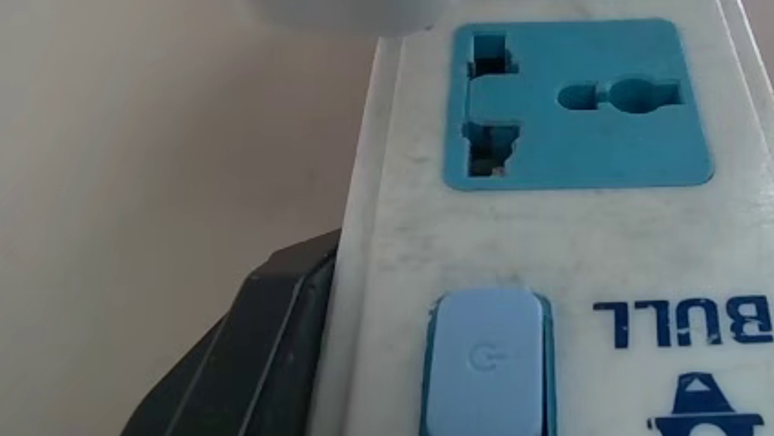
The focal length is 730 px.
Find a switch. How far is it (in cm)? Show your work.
Location: (487, 383)
Opposite edges: (427, 379), (544, 379)
Size in pixels = 544 − 427 = 117 px
True size ≈ 1.1 cm
Distance from the camera = focal length × true size / size in pixels = 730 × 1.1 / 117 = 6.9 cm
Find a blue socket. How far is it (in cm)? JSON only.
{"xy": [579, 101], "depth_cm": 9.9}
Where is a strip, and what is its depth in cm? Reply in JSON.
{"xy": [579, 215], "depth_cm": 8.3}
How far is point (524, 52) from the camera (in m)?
0.10
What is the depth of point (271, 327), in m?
0.07
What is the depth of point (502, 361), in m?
0.07
